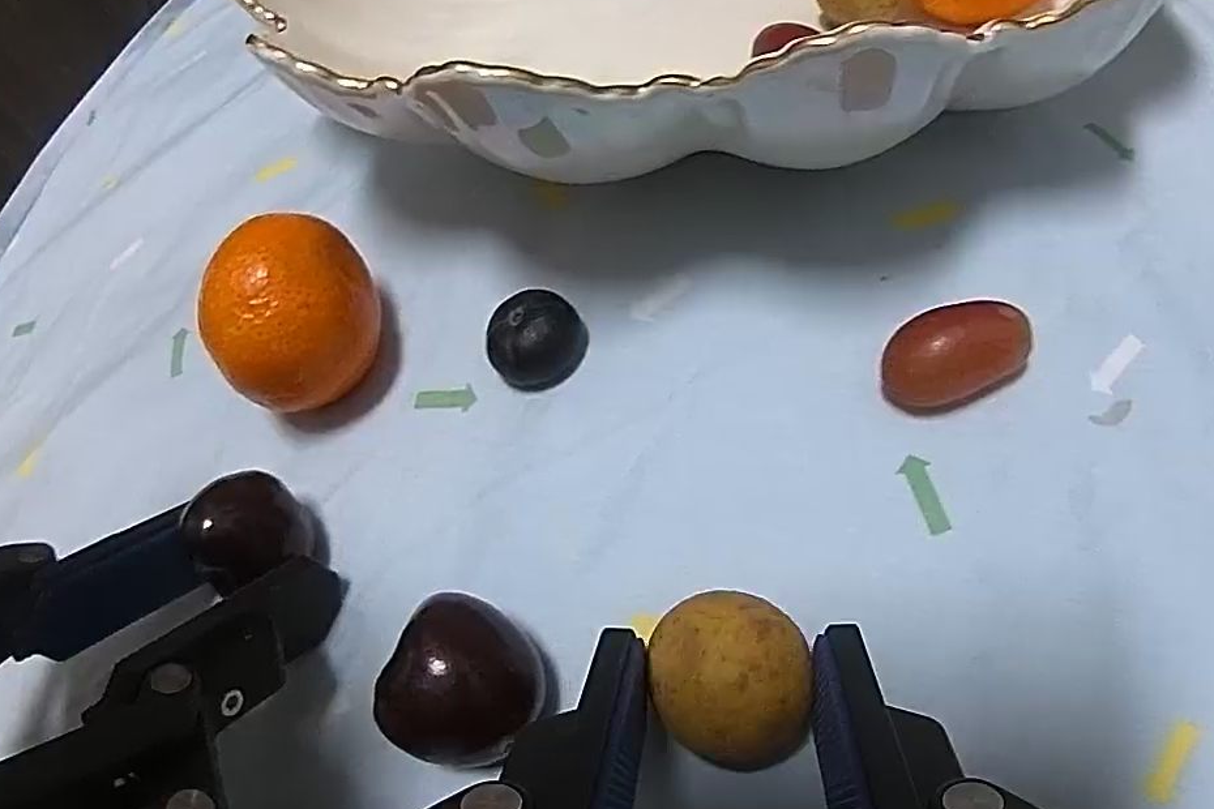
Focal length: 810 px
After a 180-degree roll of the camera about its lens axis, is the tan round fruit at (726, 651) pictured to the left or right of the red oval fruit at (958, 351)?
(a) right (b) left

(a)

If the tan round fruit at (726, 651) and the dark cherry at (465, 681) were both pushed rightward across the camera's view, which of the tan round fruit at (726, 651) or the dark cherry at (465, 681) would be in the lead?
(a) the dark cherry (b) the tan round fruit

(b)

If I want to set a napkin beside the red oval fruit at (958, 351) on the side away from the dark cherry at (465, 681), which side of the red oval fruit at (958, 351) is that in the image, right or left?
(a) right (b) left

(a)

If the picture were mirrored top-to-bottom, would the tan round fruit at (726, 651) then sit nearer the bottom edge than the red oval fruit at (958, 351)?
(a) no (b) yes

(a)

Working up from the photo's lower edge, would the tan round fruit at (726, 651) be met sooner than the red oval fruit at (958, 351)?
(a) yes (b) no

(a)

